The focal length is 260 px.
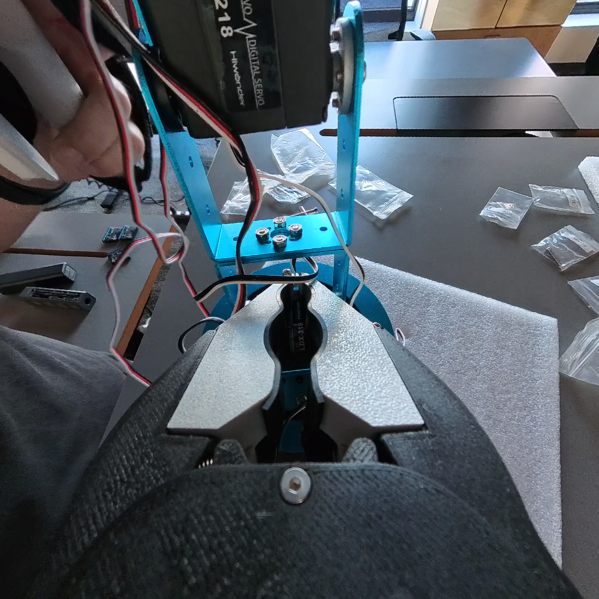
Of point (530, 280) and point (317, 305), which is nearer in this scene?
point (317, 305)

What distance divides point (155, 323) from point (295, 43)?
0.845ft

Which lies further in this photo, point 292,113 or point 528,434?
point 528,434

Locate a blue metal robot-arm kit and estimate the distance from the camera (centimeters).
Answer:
(281, 241), 11.4 centimeters

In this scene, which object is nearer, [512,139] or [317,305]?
[317,305]

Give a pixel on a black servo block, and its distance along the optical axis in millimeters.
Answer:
(296,332), 134 millimeters

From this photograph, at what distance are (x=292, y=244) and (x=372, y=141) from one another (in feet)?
1.192

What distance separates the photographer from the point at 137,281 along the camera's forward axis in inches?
28.12

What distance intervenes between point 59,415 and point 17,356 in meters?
0.056

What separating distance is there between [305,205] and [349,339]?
0.275m

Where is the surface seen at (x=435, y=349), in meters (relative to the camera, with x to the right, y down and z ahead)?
(0.120, 0.045, 0.231)

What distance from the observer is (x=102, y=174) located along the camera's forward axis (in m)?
0.156

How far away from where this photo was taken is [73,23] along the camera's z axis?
4.31 inches

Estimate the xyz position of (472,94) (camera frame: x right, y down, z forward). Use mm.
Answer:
(287, -340, 443)

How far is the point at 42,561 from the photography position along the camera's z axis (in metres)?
0.187

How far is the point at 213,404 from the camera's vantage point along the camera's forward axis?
0.069 metres

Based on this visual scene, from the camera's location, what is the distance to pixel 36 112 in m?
0.125

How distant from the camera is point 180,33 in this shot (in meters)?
0.067

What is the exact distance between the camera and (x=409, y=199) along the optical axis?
329mm
